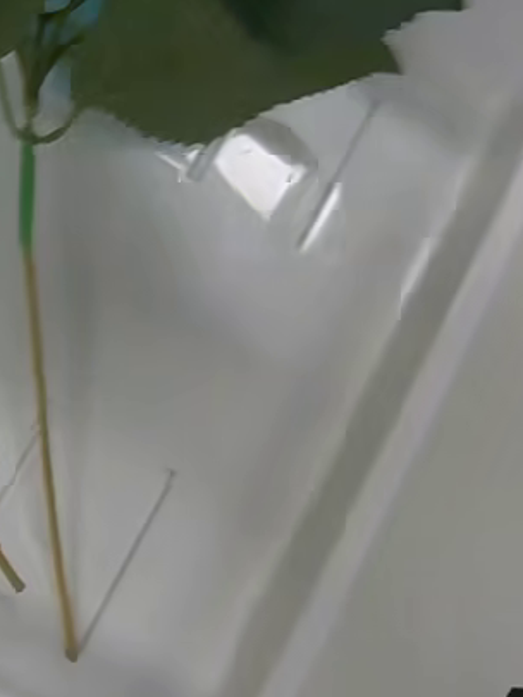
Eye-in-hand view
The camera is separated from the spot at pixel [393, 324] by 28.4 cm.
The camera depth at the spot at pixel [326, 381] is 27.3 cm.
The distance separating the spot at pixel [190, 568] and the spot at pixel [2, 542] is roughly 7.0 cm.
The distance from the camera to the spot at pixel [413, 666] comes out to 28.3 cm.
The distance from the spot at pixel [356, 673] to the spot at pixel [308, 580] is 5.9 cm.
